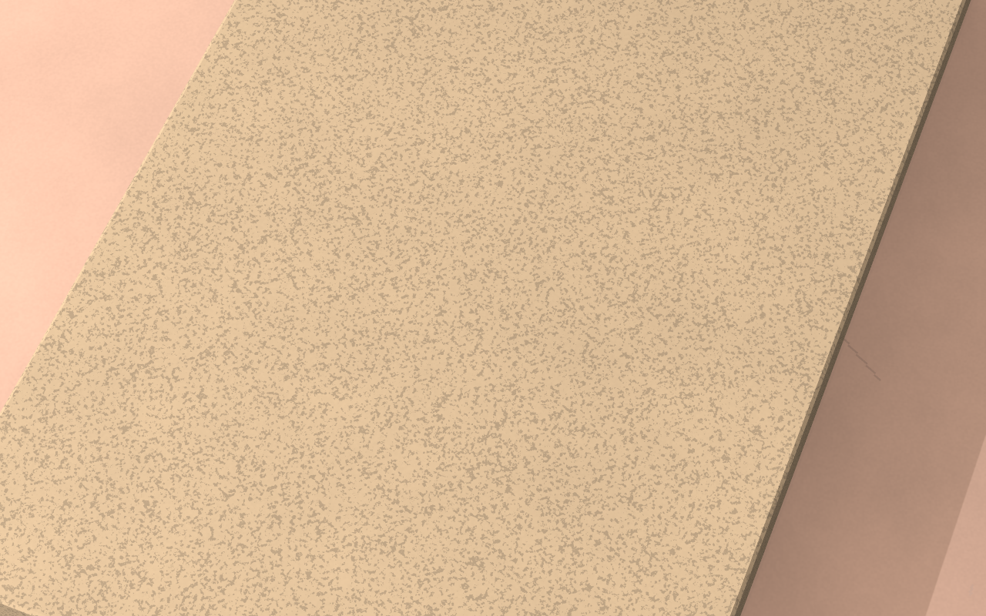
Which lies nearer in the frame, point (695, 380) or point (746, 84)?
point (695, 380)

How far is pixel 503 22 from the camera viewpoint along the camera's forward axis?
0.51 meters

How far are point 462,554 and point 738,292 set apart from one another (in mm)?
83

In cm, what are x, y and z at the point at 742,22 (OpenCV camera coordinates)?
(5.7, -6.5, 51.2)

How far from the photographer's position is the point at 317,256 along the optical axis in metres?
0.48

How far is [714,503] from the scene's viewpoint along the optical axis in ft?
1.49

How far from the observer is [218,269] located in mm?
481

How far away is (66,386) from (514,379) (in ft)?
0.30

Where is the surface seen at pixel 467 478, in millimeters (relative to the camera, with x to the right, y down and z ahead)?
(-5, 35, 458)

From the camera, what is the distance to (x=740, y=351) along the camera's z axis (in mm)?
472

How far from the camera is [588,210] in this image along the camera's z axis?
48.8 centimetres

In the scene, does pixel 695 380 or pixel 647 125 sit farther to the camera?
pixel 647 125

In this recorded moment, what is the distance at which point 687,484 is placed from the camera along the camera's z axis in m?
0.46

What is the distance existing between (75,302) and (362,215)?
0.210ft

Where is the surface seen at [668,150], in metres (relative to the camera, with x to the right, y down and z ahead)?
(0.039, -0.035, 0.496)

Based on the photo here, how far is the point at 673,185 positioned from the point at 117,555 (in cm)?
14.4

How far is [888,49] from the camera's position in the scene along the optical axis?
50.9cm

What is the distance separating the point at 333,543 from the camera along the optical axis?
0.45 meters

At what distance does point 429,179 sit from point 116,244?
69 mm

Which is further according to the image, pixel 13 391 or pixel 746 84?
pixel 746 84

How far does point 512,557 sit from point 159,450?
0.249 feet

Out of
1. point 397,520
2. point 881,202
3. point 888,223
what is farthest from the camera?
point 888,223

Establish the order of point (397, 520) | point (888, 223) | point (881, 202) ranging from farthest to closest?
point (888, 223), point (881, 202), point (397, 520)
